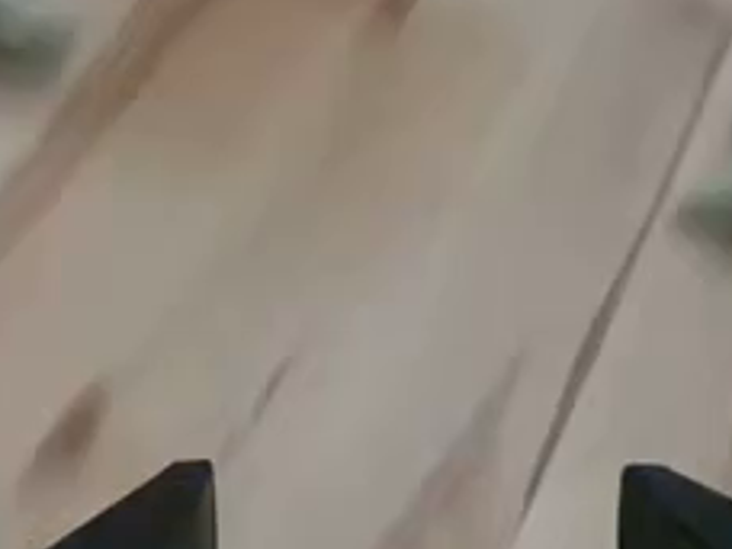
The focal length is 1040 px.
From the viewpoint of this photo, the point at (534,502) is 20 cm away.
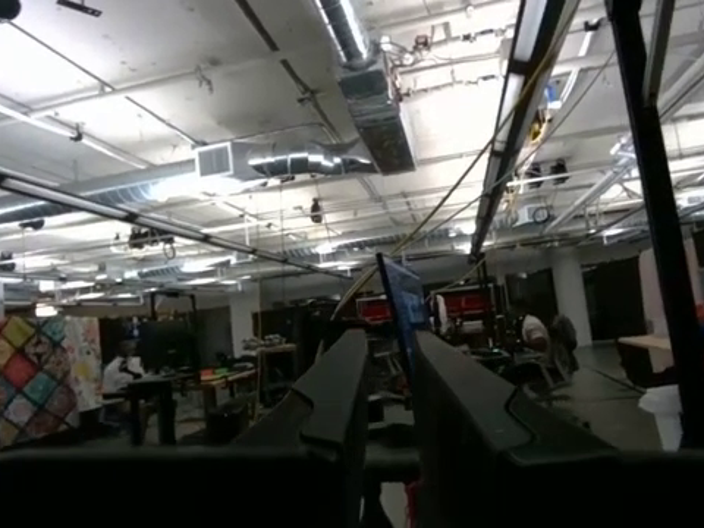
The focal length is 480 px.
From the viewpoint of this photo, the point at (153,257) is 578 cm away.
